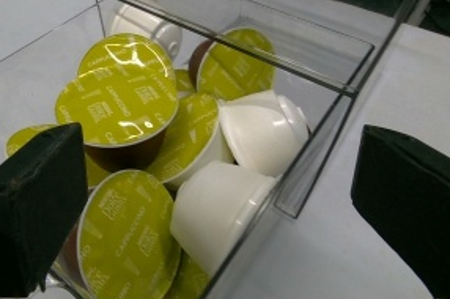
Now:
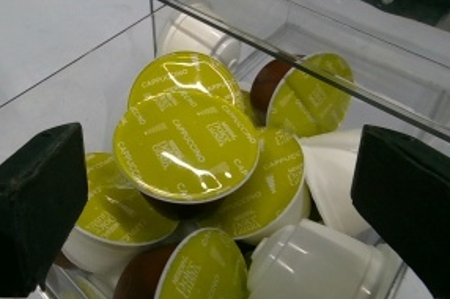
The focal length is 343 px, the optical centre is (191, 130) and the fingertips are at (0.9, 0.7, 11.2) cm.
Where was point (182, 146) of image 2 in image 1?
[112, 105]
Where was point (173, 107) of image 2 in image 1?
[109, 77]
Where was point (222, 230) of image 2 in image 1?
[150, 174]
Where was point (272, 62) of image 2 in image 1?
[205, 41]
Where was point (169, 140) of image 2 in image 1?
[101, 102]
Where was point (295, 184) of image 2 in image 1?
[210, 133]
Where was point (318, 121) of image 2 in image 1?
[246, 90]
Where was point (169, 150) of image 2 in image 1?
[101, 108]
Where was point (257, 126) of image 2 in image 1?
[183, 91]
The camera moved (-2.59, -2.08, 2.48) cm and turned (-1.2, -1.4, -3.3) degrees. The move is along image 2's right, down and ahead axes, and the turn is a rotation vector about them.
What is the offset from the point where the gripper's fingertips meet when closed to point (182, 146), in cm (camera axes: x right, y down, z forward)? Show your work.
Same point in image 1: (112, 105)
Lens distortion: small
With the camera's turn undone = (112, 105) rotated by (1.2, 1.4, 3.3) degrees = (122, 94)
Shift in x = 122 - 182 = -60 px
Pixels from centre = 122 - 191 = -69 px
Depth = (focal length · move right - pixels from centre · move ahead) / shift = (343 · (-2.59) - (-69) · 2.48) / (-60) = (-888.37 - (-171.12)) / (-60) = -717.25 / (-60) = 12.0 cm
Right of the camera = (x - centre x) · depth / focal length = (182 - 191) · 12.0 / 343 = -0.3 cm
Down from the camera = (y - centre y) · depth / focal length = (146 - 130) · 12.0 / 343 = 0.6 cm
From the fingertips = (right, down, depth) - fingertips = (-0.3, 0.6, 12.0) - (0.9, 0.7, 11.2) = (-1.2, -0.1, 0.8) cm
Between the fingers? maybe
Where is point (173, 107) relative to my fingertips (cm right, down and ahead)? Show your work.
Same point in image 1: (109, 77)
Lens distortion: small
With the camera's turn undone = (109, 77) rotated by (1.2, 1.4, 3.3) degrees = (121, 66)
Shift in x = 121 - 173 = -52 px
Pixels from centre = 121 - 191 = -70 px
Depth = (focal length · move right - pixels from centre · move ahead) / shift = (343 · (-2.59) - (-70) · 2.48) / (-52) = (-888.37 - (-173.6)) / (-52) = -714.77 / (-52) = 13.7 cm
Right of the camera = (x - centre x) · depth / focal length = (173 - 191) · 13.7 / 343 = -0.7 cm
Down from the camera = (y - centre y) · depth / focal length = (107 - 130) · 13.7 / 343 = -0.9 cm
From the fingertips = (right, down, depth) - fingertips = (-0.7, -0.9, 13.7) - (0.9, 0.7, 11.2) = (-1.6, -1.6, 2.5) cm
Between the fingers? no
